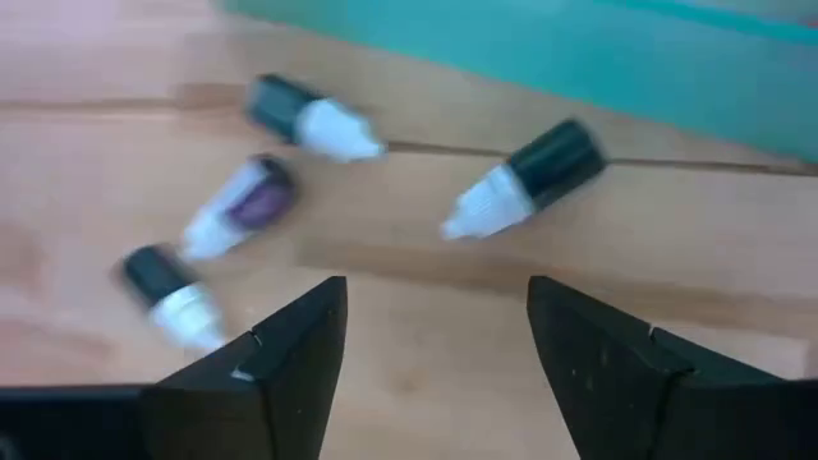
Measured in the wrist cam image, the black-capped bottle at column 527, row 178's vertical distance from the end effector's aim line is 2.8 cm up.
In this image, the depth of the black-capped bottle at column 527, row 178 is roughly 11.8 cm.
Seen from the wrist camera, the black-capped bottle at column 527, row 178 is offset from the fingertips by 2.3 cm right.
